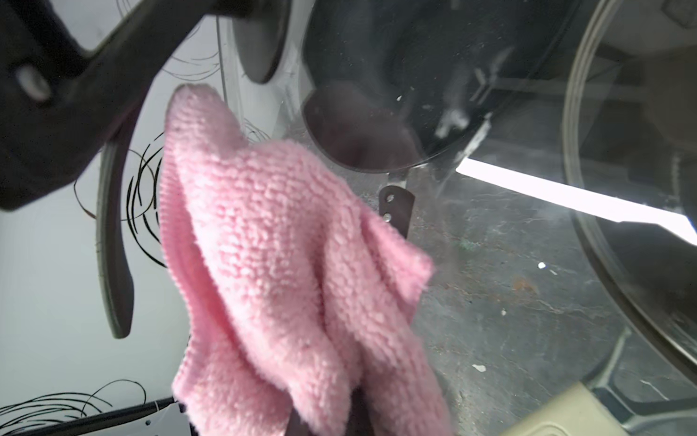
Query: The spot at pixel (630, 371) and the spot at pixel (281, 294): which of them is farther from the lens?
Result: the spot at pixel (630, 371)
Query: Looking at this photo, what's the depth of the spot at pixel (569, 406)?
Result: 18.4cm
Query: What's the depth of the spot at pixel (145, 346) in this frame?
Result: 62.0cm
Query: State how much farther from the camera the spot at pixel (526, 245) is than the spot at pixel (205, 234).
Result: 22.1cm
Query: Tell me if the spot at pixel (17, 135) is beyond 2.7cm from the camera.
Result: yes
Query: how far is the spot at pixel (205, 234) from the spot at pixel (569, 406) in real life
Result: 21.5cm
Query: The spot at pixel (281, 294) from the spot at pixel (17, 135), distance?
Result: 6.5cm
